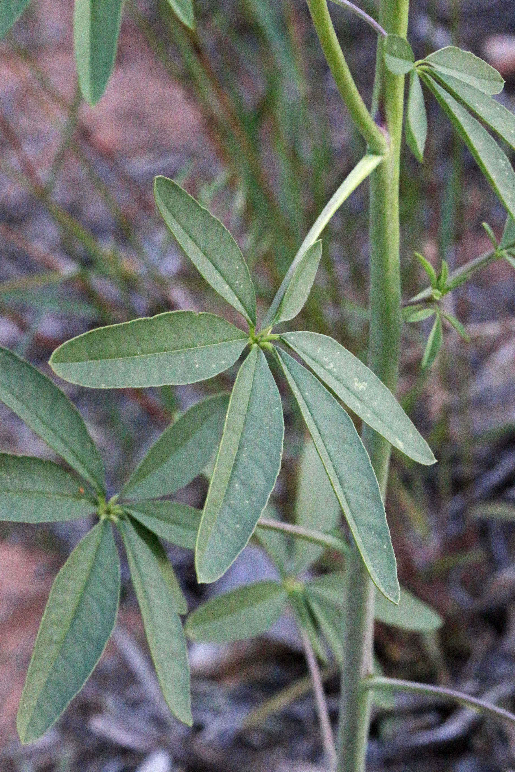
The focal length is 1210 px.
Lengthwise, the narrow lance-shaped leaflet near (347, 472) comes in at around 2 inches.
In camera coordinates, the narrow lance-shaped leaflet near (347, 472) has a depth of 9 inches.
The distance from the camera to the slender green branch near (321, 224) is 9 inches.
